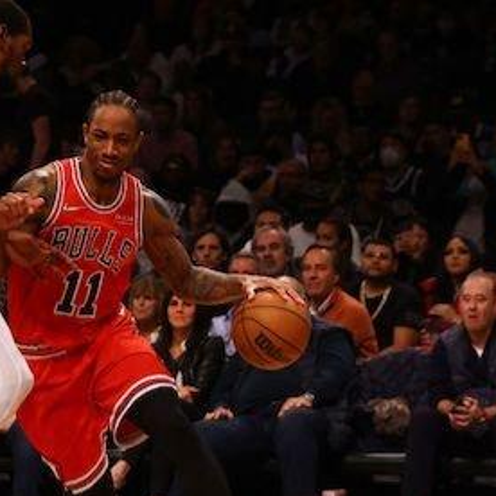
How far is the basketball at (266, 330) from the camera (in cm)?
1005.8
